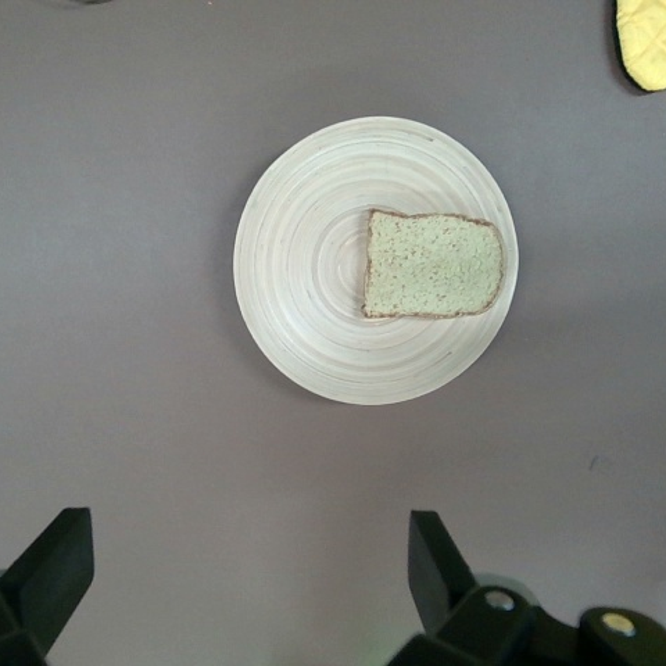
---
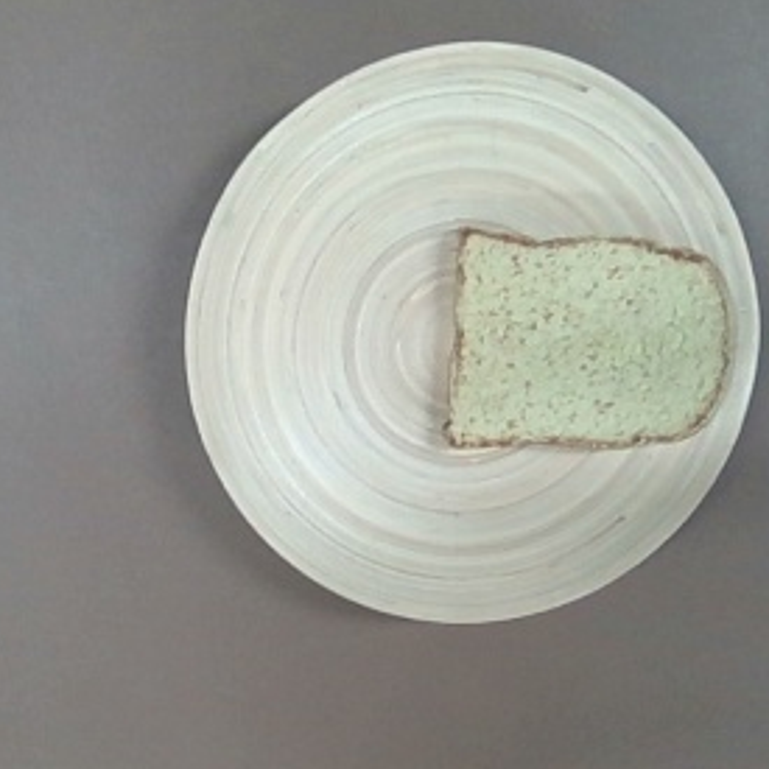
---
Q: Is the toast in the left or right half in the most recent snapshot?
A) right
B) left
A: A
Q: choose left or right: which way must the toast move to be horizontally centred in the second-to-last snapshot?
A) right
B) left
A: B
